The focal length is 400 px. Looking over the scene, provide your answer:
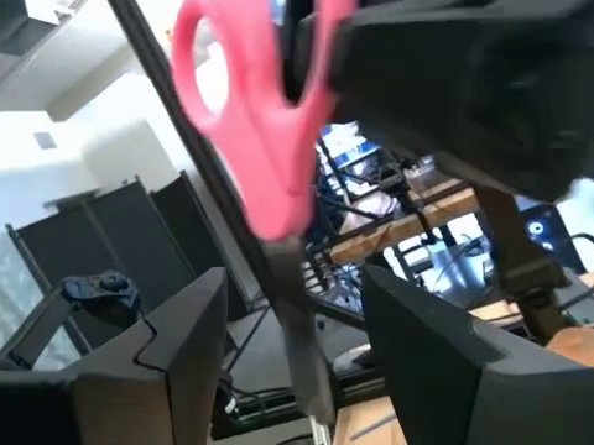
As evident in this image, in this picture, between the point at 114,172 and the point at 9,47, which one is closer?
the point at 9,47

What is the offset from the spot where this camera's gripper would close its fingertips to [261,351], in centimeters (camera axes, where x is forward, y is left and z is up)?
(337.5, 31.4, -110.2)

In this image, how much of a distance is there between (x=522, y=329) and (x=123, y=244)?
8.913 ft

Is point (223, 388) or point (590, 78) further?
point (223, 388)

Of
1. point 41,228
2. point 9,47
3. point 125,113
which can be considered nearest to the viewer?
point 41,228

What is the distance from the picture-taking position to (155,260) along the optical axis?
2999mm

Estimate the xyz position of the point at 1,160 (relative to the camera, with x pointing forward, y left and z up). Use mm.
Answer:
(3499, 2745, 582)

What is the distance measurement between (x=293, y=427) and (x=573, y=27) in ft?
2.543

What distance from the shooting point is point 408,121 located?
0.089 metres

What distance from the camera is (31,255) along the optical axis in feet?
7.406

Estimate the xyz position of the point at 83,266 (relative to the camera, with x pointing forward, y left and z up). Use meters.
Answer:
(2.488, 1.378, -0.283)

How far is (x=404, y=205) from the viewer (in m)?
1.722

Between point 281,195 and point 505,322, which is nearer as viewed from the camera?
point 281,195

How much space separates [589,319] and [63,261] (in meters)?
2.588

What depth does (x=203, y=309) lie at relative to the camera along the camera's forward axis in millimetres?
77

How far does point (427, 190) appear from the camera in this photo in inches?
71.74

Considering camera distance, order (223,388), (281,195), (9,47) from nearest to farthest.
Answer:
(281,195)
(223,388)
(9,47)

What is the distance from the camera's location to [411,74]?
0.086 meters

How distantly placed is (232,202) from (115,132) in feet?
12.136

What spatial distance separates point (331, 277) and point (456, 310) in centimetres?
184.2

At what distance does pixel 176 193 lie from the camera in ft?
11.872

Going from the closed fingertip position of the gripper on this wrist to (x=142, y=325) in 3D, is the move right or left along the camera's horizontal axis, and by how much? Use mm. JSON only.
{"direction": "left", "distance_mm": 29}

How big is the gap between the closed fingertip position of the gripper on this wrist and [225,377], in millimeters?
782

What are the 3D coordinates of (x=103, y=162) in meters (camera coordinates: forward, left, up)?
(3.958, 1.984, 0.615)

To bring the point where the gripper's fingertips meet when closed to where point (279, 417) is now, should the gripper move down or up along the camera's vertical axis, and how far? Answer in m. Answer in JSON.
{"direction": "down", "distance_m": 0.353}

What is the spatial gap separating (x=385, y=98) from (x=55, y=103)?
4771 millimetres

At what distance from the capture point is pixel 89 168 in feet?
13.412
